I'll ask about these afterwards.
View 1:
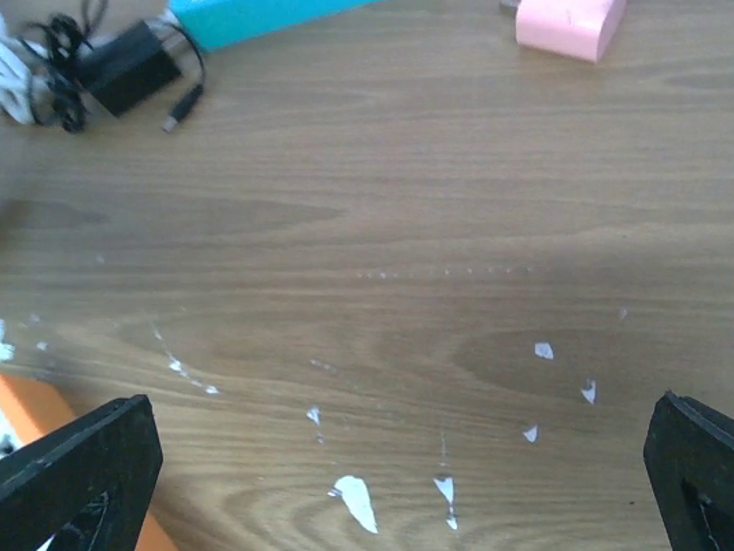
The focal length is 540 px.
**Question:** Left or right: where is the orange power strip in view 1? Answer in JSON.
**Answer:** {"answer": "left"}

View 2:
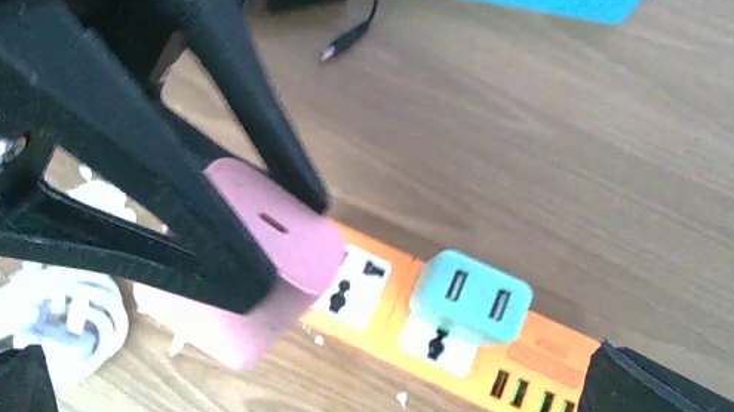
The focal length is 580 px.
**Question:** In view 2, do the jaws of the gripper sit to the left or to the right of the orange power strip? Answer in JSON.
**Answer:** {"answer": "left"}

